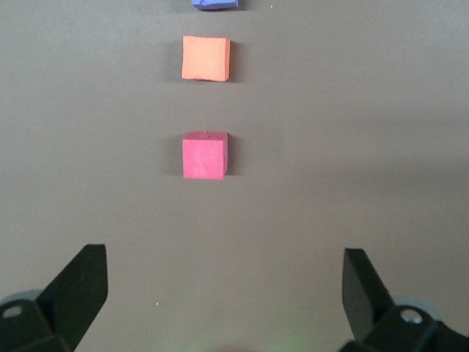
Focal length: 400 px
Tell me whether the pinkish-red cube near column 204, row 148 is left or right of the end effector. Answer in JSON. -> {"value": "left"}
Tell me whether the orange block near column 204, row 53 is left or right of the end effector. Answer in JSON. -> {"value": "left"}
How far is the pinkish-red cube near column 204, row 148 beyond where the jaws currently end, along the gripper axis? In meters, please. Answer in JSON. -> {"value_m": 0.419}
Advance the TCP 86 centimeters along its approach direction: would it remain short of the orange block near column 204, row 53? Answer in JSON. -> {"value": false}
